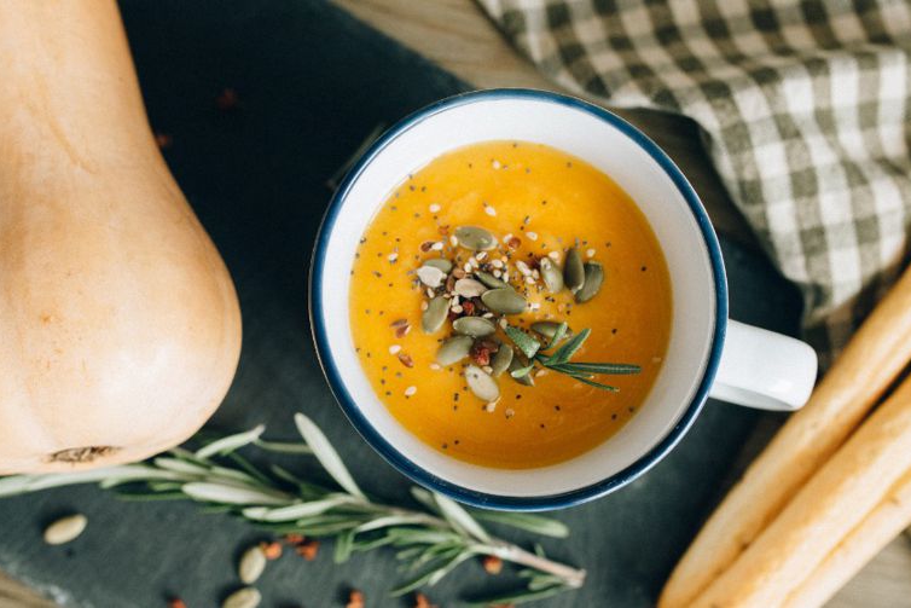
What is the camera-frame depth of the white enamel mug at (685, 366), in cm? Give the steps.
Opposite edges: (316, 350), (814, 350)
Physical span across the line of sight ≈ 11.8 cm
Apparent span = 814 − 316 = 498 px
Focal length ≈ 1550 px
Depth = focal length × physical span / apparent span = 1550 × 11.8 / 498 = 36.7 cm
